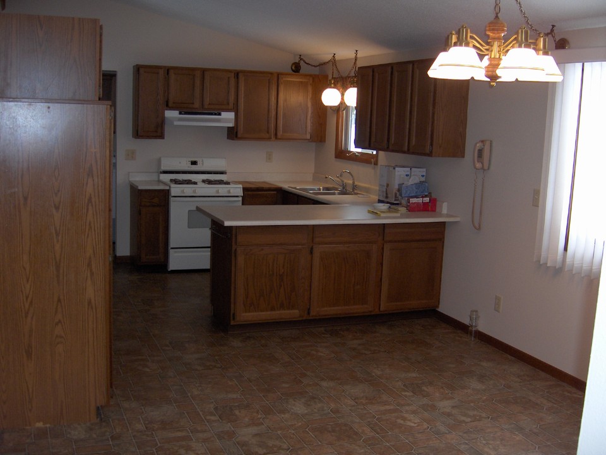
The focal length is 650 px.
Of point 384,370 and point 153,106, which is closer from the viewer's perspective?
point 384,370

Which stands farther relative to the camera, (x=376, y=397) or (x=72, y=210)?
(x=376, y=397)

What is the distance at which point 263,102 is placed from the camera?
6.73 m

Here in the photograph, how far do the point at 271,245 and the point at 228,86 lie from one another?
2.57m

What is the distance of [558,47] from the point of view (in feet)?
12.6

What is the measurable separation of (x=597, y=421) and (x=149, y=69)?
5.72 m

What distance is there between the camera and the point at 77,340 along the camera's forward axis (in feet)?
10.2

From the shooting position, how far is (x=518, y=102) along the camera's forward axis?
14.0ft

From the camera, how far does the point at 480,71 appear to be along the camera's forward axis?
241 cm

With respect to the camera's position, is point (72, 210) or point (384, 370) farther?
point (384, 370)

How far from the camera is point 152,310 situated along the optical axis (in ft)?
16.8

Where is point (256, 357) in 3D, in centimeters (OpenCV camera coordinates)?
(-30, 83, 417)

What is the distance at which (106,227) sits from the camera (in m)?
3.11

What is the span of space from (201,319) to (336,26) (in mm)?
2544

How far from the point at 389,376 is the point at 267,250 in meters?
1.24

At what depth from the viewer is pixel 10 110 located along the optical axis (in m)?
2.90

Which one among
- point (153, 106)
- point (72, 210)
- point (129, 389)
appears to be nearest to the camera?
point (72, 210)

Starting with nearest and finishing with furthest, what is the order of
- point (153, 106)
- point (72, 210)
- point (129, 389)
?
point (72, 210) → point (129, 389) → point (153, 106)

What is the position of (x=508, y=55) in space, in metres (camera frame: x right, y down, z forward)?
(0.72, -0.60, 2.29)

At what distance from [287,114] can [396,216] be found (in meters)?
2.41

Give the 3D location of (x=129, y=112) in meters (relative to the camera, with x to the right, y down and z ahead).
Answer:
(-1.76, -1.17, 6.61)

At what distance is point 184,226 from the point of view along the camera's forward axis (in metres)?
6.27

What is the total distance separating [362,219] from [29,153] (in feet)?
8.12
